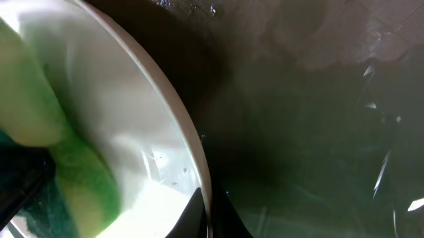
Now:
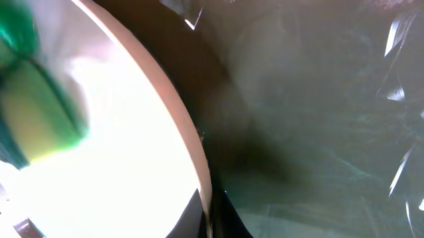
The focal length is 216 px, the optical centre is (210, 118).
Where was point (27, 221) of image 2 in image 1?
out of view
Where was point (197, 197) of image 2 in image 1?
on the gripper
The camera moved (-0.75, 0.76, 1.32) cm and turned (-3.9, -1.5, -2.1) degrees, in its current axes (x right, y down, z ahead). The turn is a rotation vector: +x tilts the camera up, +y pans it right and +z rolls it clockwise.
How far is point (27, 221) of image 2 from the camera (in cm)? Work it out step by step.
Match in image 1: out of view, so can't triangulate
Depth ≈ 16.1 cm
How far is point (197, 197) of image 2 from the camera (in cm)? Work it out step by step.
Match in image 1: it moves with the camera, so can't triangulate
Depth ≈ 7.9 cm
